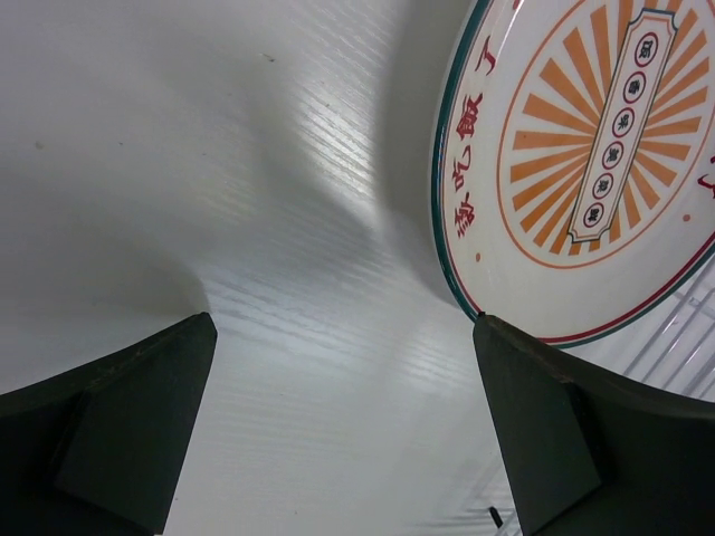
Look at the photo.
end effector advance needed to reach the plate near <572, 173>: 71 millimetres
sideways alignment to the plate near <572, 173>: 99 millimetres to the right
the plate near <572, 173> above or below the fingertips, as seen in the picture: above
